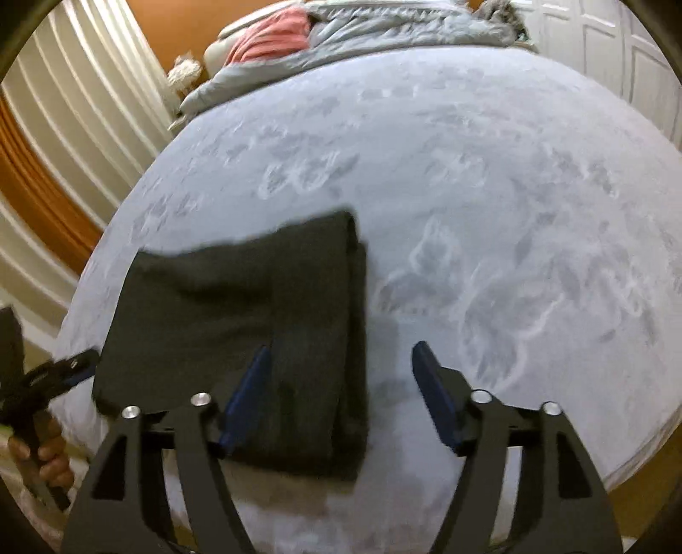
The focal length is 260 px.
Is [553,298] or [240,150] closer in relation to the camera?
[553,298]

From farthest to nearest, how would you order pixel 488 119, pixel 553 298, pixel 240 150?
1. pixel 240 150
2. pixel 488 119
3. pixel 553 298

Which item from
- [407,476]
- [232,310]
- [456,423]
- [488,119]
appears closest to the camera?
[456,423]

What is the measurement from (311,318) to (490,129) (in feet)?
1.092

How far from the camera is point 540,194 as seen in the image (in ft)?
0.629

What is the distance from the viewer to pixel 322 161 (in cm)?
31.7

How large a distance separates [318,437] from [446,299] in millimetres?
122

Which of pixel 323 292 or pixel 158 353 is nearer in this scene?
pixel 323 292

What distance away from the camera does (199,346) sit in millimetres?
192

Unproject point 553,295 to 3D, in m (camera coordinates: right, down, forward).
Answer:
(0.154, 0.013, 0.142)

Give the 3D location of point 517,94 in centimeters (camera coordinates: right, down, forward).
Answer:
(34.7, -35.7, 32.5)

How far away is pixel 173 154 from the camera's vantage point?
67.6cm

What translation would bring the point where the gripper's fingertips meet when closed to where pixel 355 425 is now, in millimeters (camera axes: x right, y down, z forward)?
(8, 46, 1)

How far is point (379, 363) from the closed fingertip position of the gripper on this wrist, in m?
0.046

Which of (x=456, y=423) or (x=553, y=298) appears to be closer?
(x=456, y=423)

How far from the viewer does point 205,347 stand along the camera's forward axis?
0.190 m

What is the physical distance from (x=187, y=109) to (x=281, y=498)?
1.604 meters

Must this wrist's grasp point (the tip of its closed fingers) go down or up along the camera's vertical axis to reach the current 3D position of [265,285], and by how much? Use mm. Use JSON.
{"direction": "up", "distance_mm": 31}

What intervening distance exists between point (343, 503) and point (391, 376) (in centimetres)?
9.0

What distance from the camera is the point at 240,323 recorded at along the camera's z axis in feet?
0.627

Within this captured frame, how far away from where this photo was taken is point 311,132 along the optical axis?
38.8 cm

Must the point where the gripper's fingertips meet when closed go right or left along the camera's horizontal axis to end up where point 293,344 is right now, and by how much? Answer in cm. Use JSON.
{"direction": "left", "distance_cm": 2.9}

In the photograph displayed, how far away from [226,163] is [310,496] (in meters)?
0.502

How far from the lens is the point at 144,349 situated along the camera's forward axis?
0.677 ft

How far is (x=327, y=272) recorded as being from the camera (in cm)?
17.2

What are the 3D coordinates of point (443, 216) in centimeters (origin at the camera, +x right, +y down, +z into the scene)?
(9.1, -5.4, 21.2)

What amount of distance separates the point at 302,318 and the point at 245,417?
8.8 centimetres
